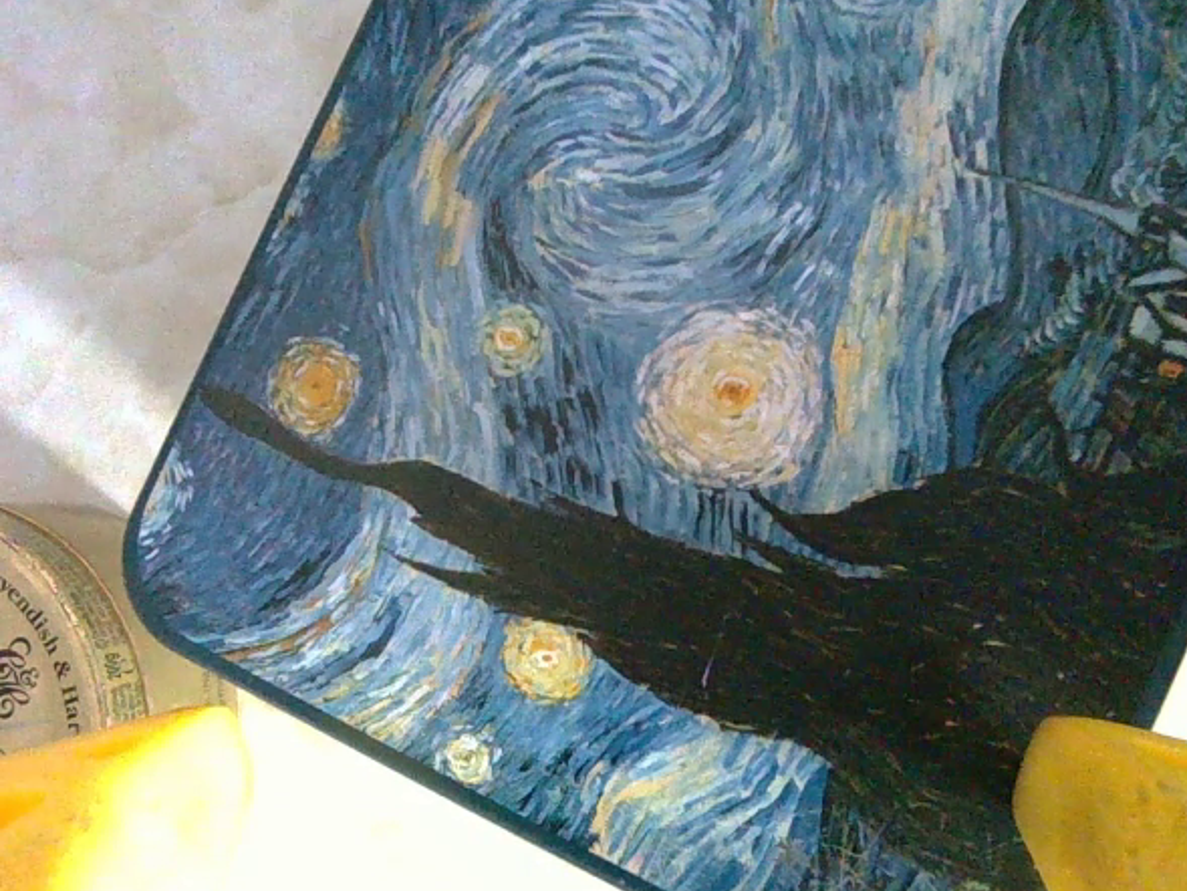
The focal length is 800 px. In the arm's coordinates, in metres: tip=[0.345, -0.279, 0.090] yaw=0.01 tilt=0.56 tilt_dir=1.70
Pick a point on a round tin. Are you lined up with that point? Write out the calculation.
Round tin: pixel (41, 642)
Spot straight below the gripper: (640, 746)
Gap right in the image: about -0.115 m
Gap up in the image: about 0.006 m
Image right, in the arm's axes = (cos(yaw), sin(yaw)) = (cos(0.01), sin(0.01)) = (1.000, 0.010)
Image up, in the arm's axes = (-sin(yaw), cos(yaw)) = (-0.010, 1.000)
Move = gap right * image right + gap up * image up = -0.115 * (1.000, 0.010) + 0.006 * (-0.010, 1.000) = (-0.115, 0.005) m
Target = tip + move = (0.345, -0.279) + (-0.115, 0.005) = (0.230, -0.274) m
Distance to move = sqrt((-0.115)^2 + 0.005^2) = 0.115 m
Lined up (within 0.02 m)? 0.115 >= 0.02, so no
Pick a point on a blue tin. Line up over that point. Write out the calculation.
Blue tin: pixel (708, 379)
Spot straight below the gripper: (640, 746)
Gap right in the image: about 0.008 m
Gap up in the image: about 0.047 m
Image right, in the arm's axes = (cos(yaw), sin(yaw)) = (cos(0.01), sin(0.01)) = (1.000, 0.010)
Image up, in the arm's axes = (-sin(yaw), cos(yaw)) = (-0.010, 1.000)
Move = gap right * image right + gap up * image up = 0.008 * (1.000, 0.010) + 0.047 * (-0.010, 1.000) = (0.008, 0.047) m
Target = tip + move = (0.345, -0.279) + (0.008, 0.047) = (0.353, -0.232) m
Distance to move = sqrt(0.008^2 + 0.047^2) = 0.048 m
Already lined up (within 0.02 m)? 0.048 >= 0.02, so no
